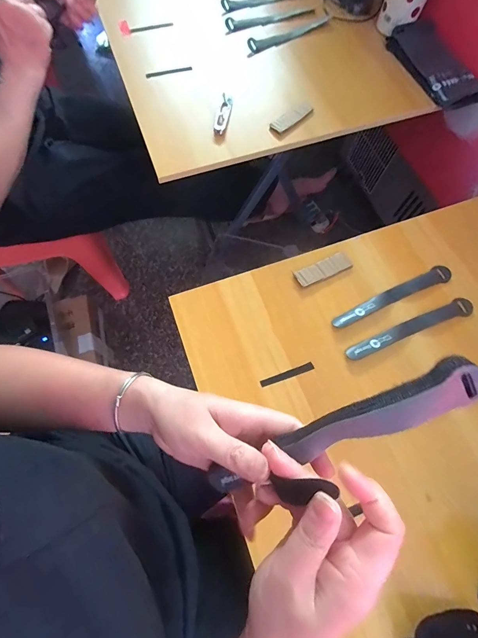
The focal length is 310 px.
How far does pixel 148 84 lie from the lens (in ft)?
1.868

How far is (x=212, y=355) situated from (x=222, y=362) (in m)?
0.016

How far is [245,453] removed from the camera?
0.703 feet

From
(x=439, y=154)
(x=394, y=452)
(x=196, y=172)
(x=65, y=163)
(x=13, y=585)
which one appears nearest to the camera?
(x=13, y=585)

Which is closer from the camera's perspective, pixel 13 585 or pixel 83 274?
pixel 13 585

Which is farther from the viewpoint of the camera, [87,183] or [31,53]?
[87,183]

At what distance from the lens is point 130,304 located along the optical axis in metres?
0.980

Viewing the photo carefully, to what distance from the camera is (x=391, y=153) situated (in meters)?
1.005

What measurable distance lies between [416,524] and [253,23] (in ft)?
3.103

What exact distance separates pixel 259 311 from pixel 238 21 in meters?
0.688

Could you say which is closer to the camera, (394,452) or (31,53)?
(394,452)

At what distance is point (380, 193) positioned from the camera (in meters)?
1.059

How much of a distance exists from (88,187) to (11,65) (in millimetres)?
218

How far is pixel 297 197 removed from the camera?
1049mm

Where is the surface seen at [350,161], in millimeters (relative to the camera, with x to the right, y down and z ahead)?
(416, -587, 1158)

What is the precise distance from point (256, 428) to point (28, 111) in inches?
24.52

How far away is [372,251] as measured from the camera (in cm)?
49.2

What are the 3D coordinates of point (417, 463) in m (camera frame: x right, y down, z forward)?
(0.215, 0.173, 0.394)

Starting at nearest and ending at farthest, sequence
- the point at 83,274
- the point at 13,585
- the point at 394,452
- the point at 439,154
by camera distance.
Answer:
1. the point at 13,585
2. the point at 394,452
3. the point at 439,154
4. the point at 83,274

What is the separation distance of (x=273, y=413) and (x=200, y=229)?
0.933 metres

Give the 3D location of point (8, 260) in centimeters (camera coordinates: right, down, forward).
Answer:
(-56.4, -14.3, 74.7)

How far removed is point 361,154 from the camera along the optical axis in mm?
1123

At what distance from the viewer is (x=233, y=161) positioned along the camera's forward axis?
505mm
